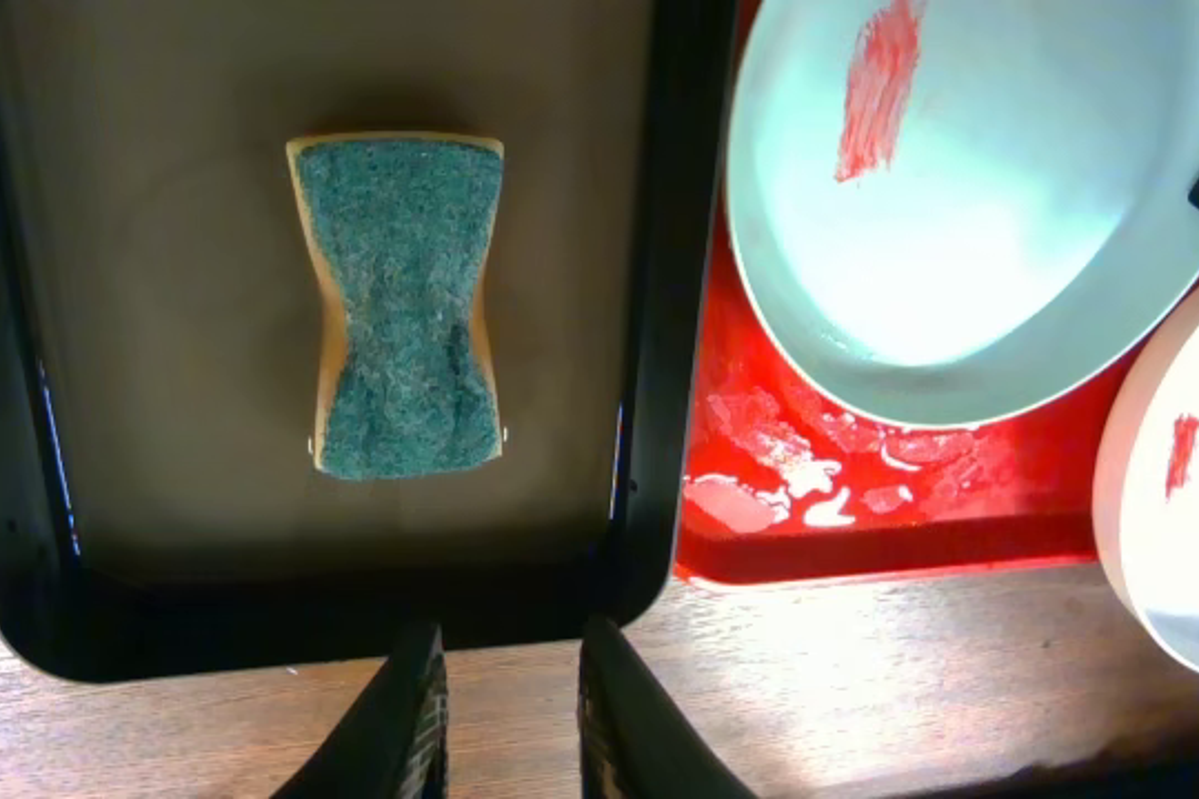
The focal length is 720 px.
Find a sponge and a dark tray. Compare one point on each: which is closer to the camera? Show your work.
Sponge: at (396, 189), depth ≈ 17.8 cm
Dark tray: at (105, 618), depth ≈ 21.5 cm
Comparison: 17.8 < 21.5
Closer: sponge
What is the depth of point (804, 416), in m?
0.254
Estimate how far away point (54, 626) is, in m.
0.202
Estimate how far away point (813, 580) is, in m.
0.265
